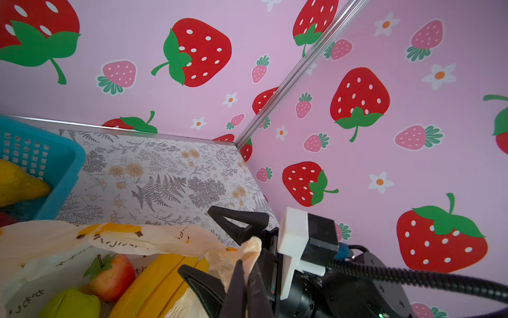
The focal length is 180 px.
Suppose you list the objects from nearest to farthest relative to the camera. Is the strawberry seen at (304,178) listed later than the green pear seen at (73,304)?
Yes
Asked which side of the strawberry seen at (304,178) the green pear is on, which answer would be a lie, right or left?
Right
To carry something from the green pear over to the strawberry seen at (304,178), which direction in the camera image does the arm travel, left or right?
Right
